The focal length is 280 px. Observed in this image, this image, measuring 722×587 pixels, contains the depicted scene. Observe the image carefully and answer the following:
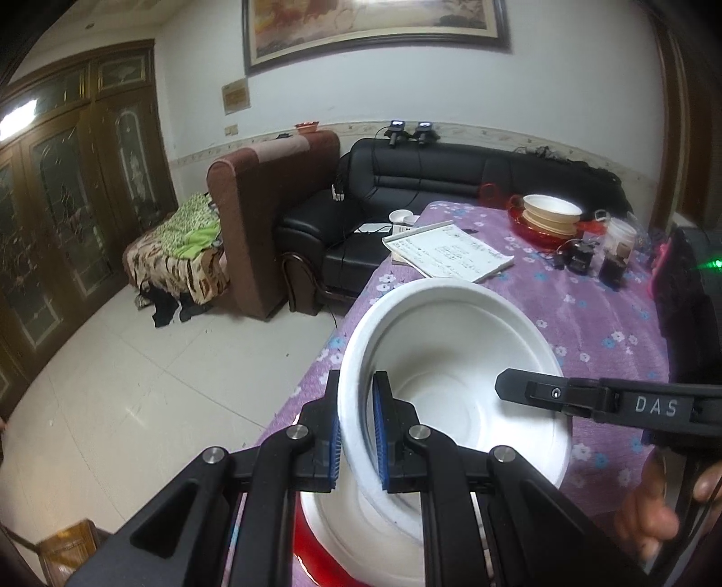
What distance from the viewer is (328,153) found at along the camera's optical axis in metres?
1.58

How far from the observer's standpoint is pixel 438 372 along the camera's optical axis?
0.501ft

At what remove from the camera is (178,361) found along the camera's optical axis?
131.3cm

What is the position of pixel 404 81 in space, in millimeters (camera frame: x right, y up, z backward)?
(292, 1400, -1298)

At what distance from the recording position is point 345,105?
1522 mm

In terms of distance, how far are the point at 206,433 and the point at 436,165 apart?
175.0cm

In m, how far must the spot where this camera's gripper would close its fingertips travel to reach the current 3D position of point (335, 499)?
0.06

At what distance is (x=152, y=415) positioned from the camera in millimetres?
1030

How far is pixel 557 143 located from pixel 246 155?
1756 mm

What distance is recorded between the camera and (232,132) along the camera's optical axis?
74.55 inches

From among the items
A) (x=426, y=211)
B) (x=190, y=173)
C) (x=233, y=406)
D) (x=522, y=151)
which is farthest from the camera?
(x=190, y=173)

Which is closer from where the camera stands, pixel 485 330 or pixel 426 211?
pixel 485 330

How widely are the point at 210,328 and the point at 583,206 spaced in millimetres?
2308

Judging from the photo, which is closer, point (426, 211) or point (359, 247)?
point (426, 211)

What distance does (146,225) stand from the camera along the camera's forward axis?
2.24 m

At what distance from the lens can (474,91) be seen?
1.19m

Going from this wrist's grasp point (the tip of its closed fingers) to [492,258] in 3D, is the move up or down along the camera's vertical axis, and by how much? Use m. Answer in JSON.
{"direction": "up", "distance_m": 0.120}

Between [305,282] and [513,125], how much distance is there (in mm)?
1573

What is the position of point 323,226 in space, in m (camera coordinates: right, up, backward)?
(-0.161, 0.375, -1.280)

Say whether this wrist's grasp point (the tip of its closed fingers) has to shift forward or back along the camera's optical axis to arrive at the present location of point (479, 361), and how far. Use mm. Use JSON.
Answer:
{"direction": "forward", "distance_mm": 22}

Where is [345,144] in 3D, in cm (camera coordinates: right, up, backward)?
(-8.2, 111.7, -170.2)

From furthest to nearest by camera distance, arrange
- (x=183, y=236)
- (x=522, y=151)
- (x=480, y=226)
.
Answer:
(x=183, y=236)
(x=522, y=151)
(x=480, y=226)

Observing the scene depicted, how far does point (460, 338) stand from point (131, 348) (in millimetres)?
2014

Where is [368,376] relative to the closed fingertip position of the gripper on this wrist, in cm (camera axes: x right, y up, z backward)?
(0.5, 0.4, 1.2)

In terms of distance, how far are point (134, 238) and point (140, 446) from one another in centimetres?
223.7

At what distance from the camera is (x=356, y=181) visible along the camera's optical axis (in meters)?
1.53
